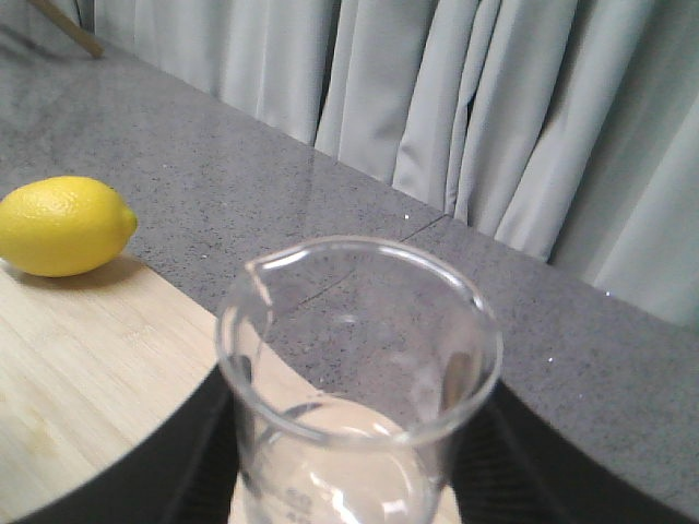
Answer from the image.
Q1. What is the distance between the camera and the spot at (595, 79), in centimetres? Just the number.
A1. 47.8

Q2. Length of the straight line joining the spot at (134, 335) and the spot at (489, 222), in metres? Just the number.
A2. 0.402

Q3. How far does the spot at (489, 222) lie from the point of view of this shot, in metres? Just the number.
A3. 0.603

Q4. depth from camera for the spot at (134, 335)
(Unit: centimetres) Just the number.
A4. 34.0

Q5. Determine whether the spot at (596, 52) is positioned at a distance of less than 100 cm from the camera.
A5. Yes.

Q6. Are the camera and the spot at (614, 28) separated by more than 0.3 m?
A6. Yes.

